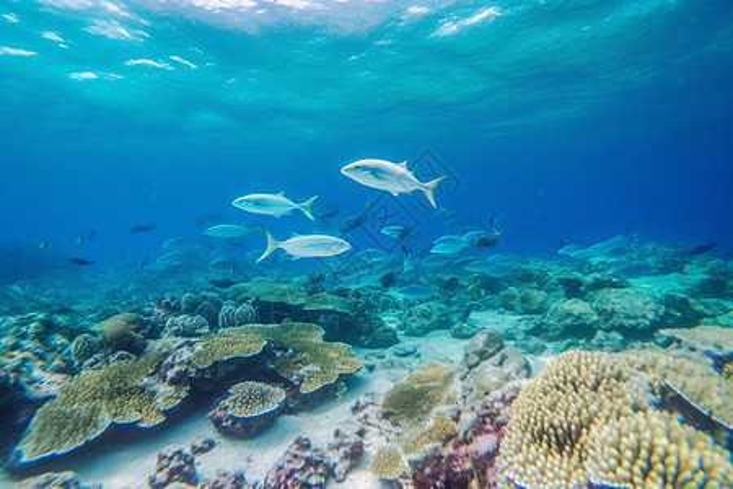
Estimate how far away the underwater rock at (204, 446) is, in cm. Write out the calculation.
Edge pixels: (189, 450), (216, 441)
Real size ≈ 34.7 cm
Apparent size = √((216 − 189)² + (450 − 441)²) = 28 px
Focal length ≈ 320 px
Distance from the camera = focal length × real size / apparent size = 320 × 34.7 / 28 = 396.6 cm
